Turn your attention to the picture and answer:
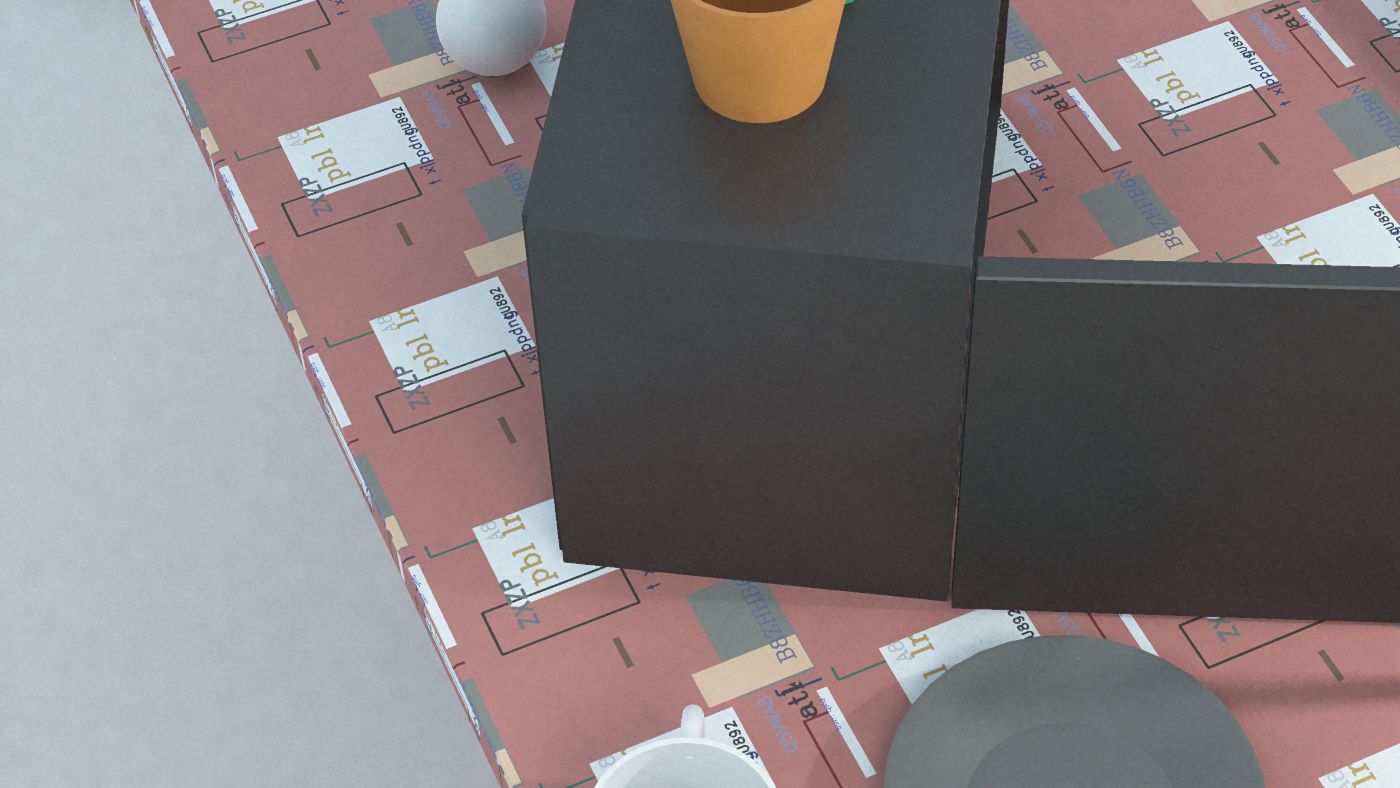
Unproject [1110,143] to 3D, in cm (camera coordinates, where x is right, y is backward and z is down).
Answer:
(24.3, -165.5, -14.8)

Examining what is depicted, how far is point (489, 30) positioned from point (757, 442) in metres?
0.403

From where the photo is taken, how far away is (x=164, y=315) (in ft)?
8.291

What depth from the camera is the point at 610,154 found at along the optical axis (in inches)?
51.18

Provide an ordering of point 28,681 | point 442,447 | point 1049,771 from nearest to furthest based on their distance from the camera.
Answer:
point 1049,771, point 442,447, point 28,681

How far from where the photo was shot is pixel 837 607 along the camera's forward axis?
4.760 ft

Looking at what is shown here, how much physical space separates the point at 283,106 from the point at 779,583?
1.522 ft

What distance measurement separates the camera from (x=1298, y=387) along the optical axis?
129.1 cm

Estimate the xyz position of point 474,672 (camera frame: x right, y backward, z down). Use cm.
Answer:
(-11.5, -143.2, 14.2)

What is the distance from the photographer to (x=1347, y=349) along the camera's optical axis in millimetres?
1268

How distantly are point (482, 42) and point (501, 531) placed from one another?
1.084 feet

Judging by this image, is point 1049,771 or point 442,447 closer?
point 1049,771

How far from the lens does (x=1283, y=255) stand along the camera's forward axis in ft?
5.236

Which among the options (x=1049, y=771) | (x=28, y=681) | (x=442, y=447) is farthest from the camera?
(x=28, y=681)

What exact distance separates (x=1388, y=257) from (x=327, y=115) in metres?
0.630

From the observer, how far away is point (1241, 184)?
1.632 meters

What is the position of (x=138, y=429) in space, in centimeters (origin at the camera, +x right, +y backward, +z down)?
(-49.0, -244.4, 3.1)

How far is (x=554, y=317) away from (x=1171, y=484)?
1.014 ft

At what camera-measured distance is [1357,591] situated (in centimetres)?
141.2

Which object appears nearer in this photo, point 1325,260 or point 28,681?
point 1325,260

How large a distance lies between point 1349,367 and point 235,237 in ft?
4.924

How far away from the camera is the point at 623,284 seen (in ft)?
4.242
